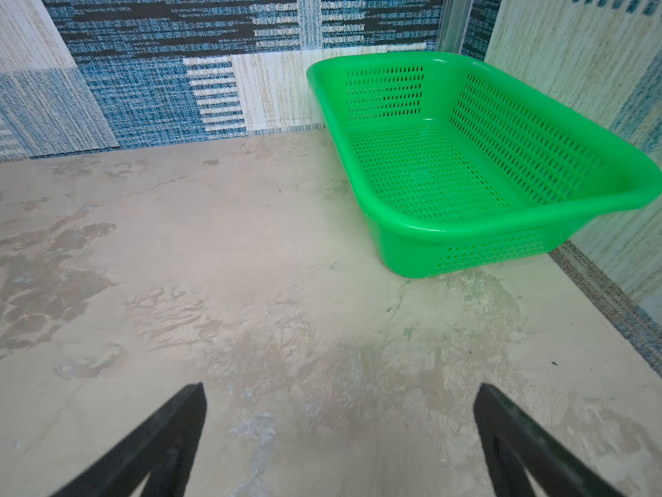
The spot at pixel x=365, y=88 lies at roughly 445 mm from the camera.
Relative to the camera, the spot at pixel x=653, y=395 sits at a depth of 203 mm.
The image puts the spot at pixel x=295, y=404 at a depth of 206 mm.
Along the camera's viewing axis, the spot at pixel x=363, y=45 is 455 mm out.
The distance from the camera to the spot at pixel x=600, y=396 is 203 mm.
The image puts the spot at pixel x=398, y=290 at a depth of 268 mm.
